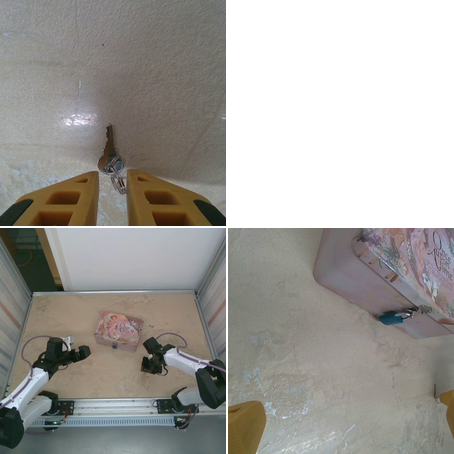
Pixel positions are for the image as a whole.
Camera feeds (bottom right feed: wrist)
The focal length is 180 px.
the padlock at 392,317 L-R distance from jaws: 5.2 cm to the right
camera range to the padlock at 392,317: 25.2 cm
